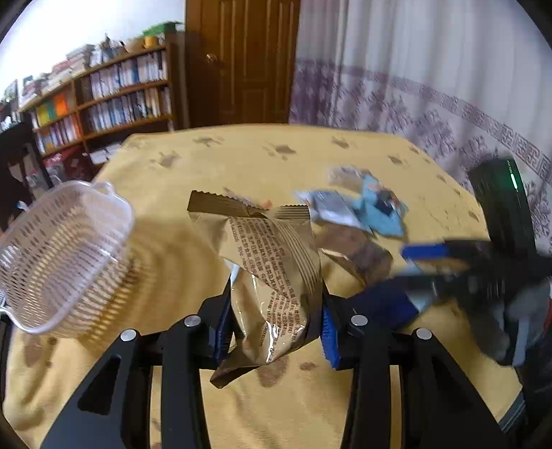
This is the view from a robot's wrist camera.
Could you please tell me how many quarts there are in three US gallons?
There are 12 quarts in three US gallons.
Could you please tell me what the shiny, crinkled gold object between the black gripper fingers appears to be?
It appears to be a crinkled foil packet.
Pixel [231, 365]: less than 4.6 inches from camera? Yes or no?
yes
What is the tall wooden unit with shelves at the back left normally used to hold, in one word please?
Books
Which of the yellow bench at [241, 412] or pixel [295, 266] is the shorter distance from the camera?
pixel [295, 266]
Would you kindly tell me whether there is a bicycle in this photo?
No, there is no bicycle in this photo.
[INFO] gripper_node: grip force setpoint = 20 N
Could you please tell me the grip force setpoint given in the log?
The grip force setpoint is 20 N.
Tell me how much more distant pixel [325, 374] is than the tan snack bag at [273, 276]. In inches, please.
2.3 inches
